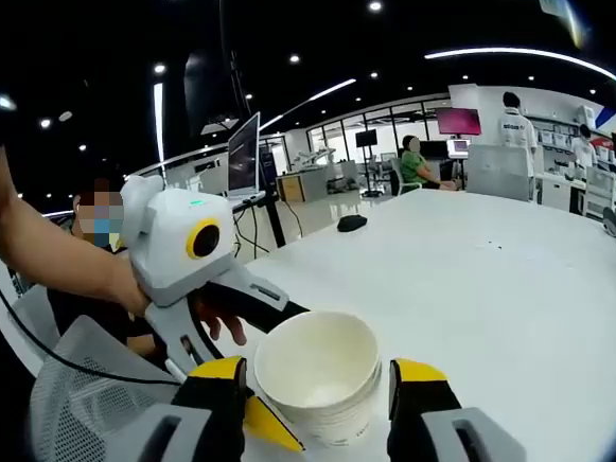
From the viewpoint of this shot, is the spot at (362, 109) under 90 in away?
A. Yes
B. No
B
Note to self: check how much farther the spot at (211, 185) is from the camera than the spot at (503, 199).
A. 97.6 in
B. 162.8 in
B
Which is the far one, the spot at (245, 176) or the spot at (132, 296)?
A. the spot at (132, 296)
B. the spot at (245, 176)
B
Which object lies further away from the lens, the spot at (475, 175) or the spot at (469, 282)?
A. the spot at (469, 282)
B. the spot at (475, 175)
B
